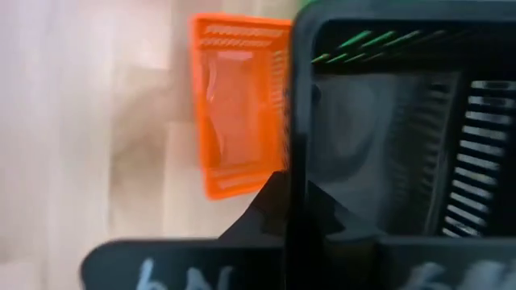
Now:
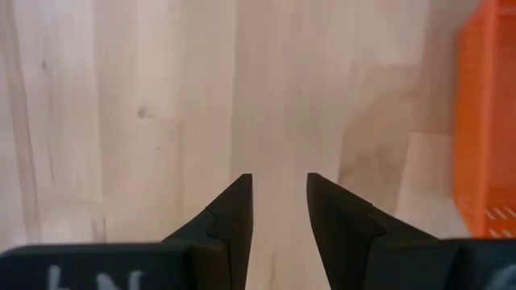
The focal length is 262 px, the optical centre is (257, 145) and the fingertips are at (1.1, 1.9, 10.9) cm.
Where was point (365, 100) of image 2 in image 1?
[128, 96]
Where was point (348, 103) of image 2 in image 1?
[113, 98]
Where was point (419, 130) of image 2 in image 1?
[173, 119]
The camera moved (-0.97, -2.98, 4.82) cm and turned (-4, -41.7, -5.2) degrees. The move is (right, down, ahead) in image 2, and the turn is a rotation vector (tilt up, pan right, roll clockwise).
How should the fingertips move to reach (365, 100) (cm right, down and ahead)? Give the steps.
Match in image 1: (128, 96)
Lens distortion: small, but the parallax is too slight for a reliable depth
Depth by eye ≈ 19.4 cm
Right of the camera = (x − centre x) × depth ÷ focal length = (365 − 257) × 19.4 ÷ 262 = 8.0 cm
Down from the camera = (y − centre y) × depth ÷ focal length = (100 − 145) × 19.4 ÷ 262 = -3.3 cm
Offset = (right, down, depth) − fingertips = (8.0, -3.3, 19.4) − (1.1, 1.9, 10.9) = (6.9, -5.2, 8.5) cm
Between the fingers? no
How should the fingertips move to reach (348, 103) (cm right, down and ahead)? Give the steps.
Match in image 1: (113, 98)
Lens distortion: small, but the parallax is too slight for a reliable depth
Depth by eye ≈ 19.8 cm
Right of the camera = (x − centre x) × depth ÷ focal length = (348 − 257) × 19.8 ÷ 262 = 6.9 cm
Down from the camera = (y − centre y) × depth ÷ focal length = (103 − 145) × 19.8 ÷ 262 = -3.2 cm
Offset = (right, down, depth) − fingertips = (6.9, -3.2, 19.8) − (1.1, 1.9, 10.9) = (5.8, -5.1, 8.9) cm
Between the fingers? no
